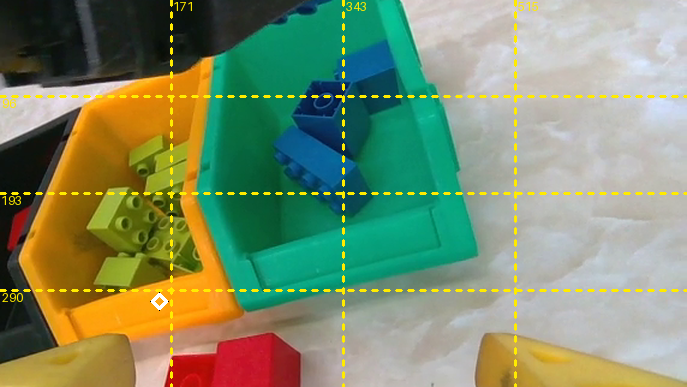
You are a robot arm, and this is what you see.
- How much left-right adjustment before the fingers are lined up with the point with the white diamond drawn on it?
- 7.8 centimeters to the left.
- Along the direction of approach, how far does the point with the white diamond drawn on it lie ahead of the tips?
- Roughly 13.3 centimeters.
